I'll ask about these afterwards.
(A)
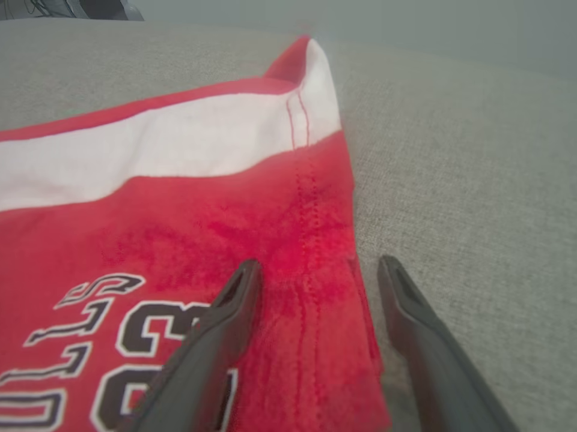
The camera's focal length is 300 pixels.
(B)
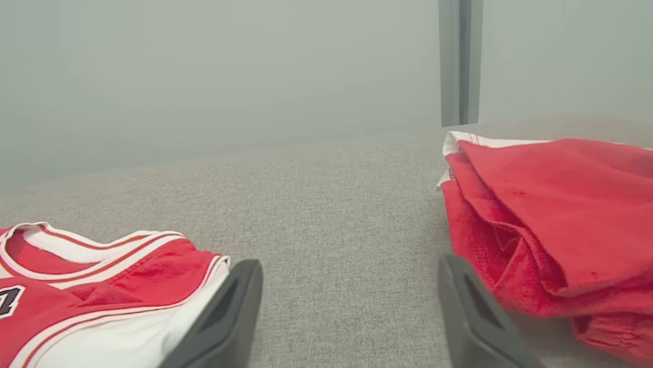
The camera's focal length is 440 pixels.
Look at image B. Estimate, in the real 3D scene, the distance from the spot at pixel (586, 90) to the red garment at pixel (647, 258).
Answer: 69.8 centimeters
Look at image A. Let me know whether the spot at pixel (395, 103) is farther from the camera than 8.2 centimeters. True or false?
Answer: true
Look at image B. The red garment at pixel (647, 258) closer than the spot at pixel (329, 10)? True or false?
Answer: true
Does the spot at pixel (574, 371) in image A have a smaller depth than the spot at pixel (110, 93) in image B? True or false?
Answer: true
